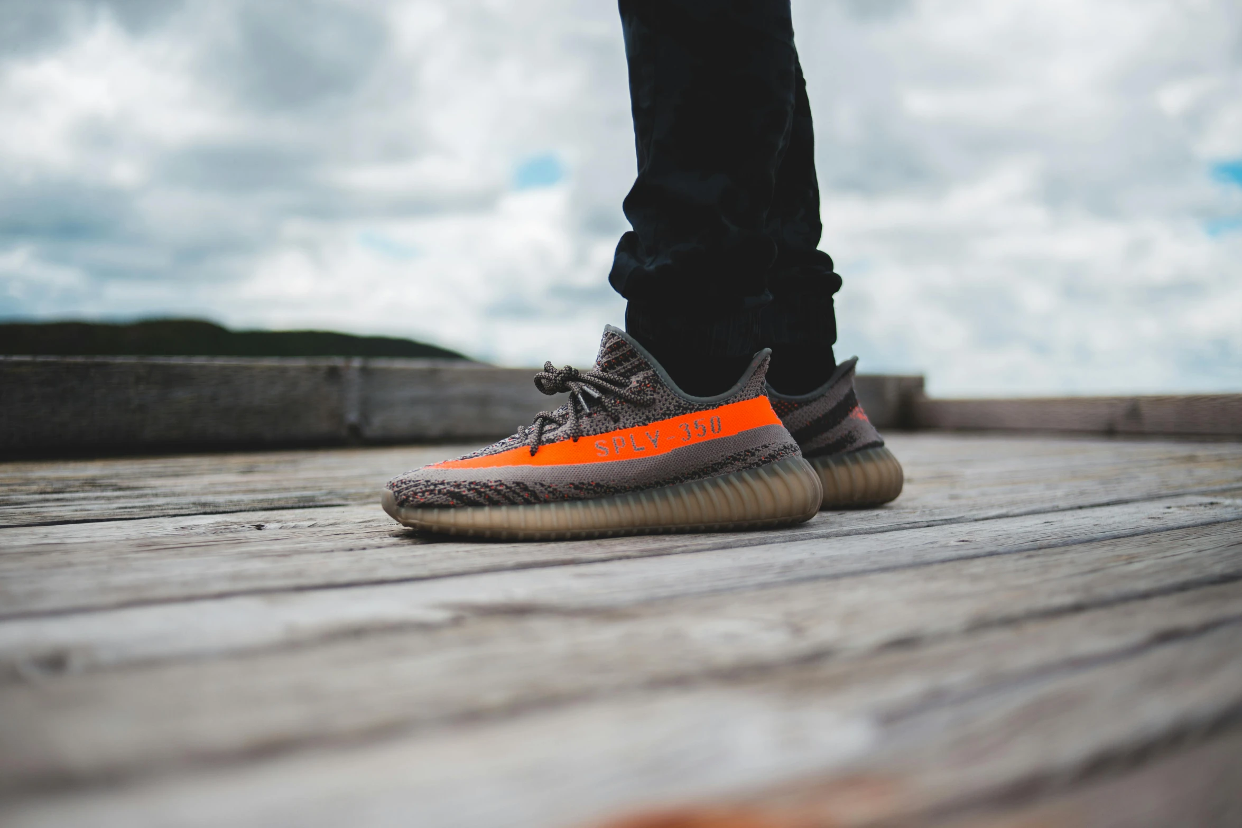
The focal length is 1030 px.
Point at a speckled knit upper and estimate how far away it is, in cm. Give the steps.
Location: (600, 424)
Edge pixels: (391, 491), (771, 416)
Size in pixels = sqrt((771 - 391)^2 + (491 - 416)^2) = 387 px
True size: about 26.3 cm
Depth = focal length * true size / size in pixels = 1030 * 26.3 / 387 = 70.0 cm
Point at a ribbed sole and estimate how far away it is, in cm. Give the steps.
Location: (641, 509)
Edge pixels: (384, 509), (820, 494)
Size in pixels = sqrt((820 - 384)^2 + (509 - 494)^2) = 436 px
True size: about 29.2 cm
Depth = focal length * true size / size in pixels = 1030 * 29.2 / 436 = 69.0 cm
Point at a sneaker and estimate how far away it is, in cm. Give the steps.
Location: (620, 459)
Edge pixels: (385, 489), (795, 445)
Size in pixels = sqrt((795 - 385)^2 + (489 - 445)^2) = 412 px
True size: about 27.9 cm
Depth = focal length * true size / size in pixels = 1030 * 27.9 / 412 = 69.8 cm
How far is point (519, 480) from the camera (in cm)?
67.6
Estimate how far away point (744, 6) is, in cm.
66.8
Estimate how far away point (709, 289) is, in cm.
69.7
